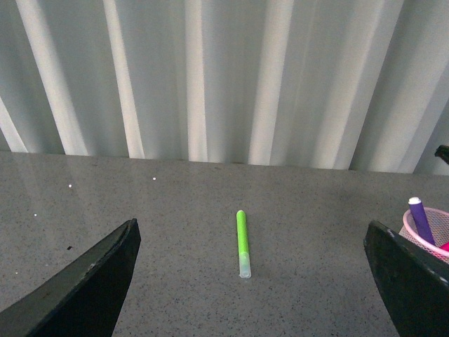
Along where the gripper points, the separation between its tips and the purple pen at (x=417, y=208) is 0.225 meters.
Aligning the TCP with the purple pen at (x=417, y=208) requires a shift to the right.
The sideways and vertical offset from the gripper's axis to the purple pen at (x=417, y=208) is 0.255 meters to the right and 0.163 meters down.
